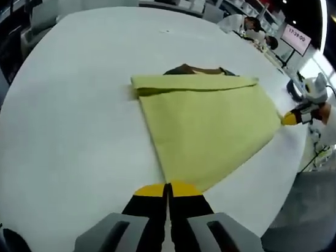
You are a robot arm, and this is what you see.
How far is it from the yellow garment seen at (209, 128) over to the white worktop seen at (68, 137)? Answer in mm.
Around 193 mm.
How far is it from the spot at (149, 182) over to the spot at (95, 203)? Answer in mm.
Around 66 mm.
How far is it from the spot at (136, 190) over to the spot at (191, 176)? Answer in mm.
Around 64 mm.
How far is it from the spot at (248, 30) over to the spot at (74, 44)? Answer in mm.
Around 1904 mm.
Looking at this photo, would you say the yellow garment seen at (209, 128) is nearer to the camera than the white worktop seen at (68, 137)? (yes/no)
No.
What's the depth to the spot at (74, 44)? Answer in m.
Around 0.222 m.
